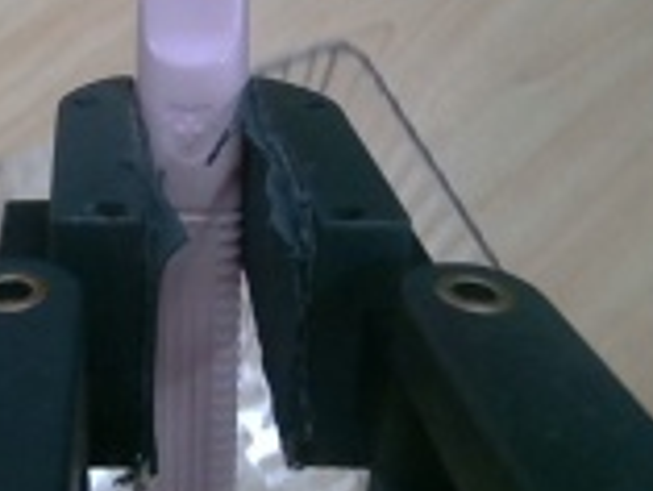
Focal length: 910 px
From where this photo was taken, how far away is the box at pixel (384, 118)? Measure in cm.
19.5

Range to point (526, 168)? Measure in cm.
33.9

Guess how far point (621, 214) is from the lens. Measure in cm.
33.9

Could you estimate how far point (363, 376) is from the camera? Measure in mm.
88

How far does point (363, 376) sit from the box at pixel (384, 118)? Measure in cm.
11.4

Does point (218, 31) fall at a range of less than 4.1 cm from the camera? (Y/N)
N

